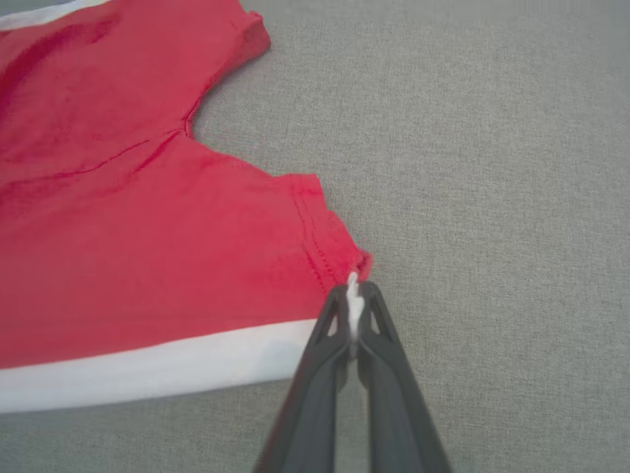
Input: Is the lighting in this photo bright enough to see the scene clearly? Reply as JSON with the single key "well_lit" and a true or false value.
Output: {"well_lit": true}
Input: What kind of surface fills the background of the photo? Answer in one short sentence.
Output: The background is a plain grey surface with a fine, fabric-like texture.
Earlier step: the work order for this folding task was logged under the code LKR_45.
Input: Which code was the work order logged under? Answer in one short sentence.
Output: The work order was logged under the code LKR_45.
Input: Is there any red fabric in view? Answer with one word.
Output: Yes
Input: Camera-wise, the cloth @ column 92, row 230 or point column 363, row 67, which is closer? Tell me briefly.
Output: Looks like the cloth @ column 92, row 230.
